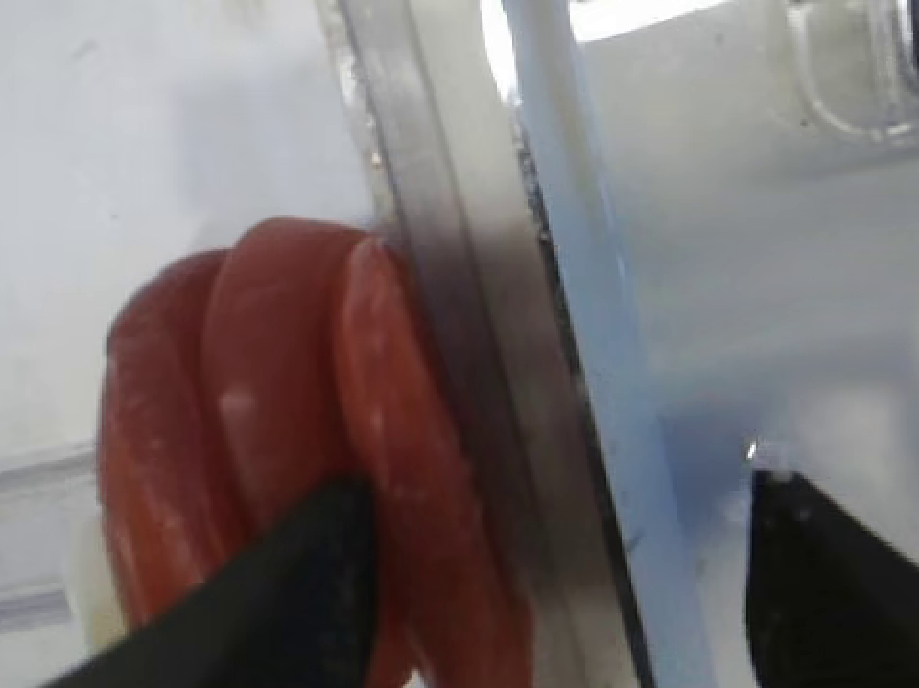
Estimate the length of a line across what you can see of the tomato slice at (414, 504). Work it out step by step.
Physical span ≈ 1.3 cm
Edge pixels: (381, 515), (474, 485)
Apparent span = √((474 - 381)² + (515 - 485)²) = 98 px
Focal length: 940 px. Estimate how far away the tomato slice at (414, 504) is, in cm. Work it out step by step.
Distance from the camera = focal length · physical span / apparent span = 940 · 1.3 / 98 = 12.5 cm
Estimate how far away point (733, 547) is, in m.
0.18
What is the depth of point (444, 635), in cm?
13.2
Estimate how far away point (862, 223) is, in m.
0.17
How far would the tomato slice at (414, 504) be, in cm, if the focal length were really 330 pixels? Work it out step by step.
Distance from the camera = focal length · physical span / apparent span = 330 · 1.3 / 98 = 4.4 cm
